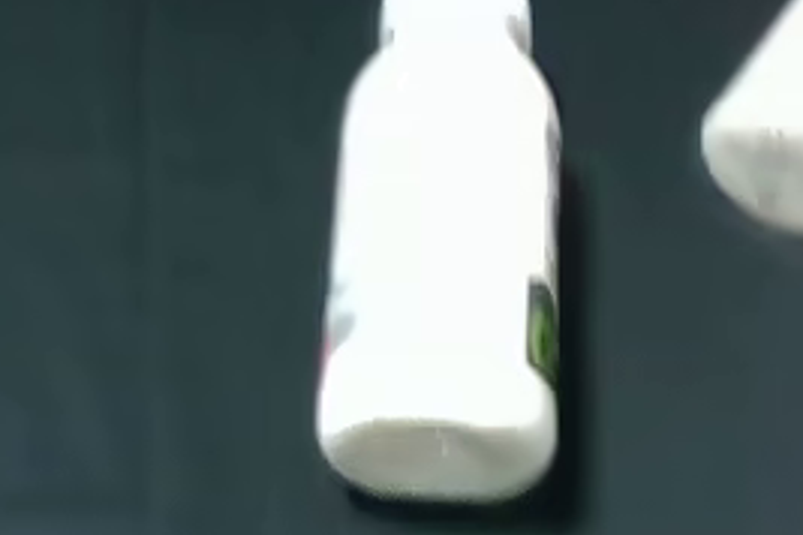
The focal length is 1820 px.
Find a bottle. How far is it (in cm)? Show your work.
Position in the image: (440, 329)
Endpoints: (335, 223), (554, 223)
Size in the image = 554 − 335 = 219 px
Real size ≈ 5.5 cm
Depth = focal length × real size ÷ size in the image = 1820 × 5.5 ÷ 219 = 45.7 cm
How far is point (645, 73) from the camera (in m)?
0.538
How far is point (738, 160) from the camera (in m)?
0.493
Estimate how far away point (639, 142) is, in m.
0.524
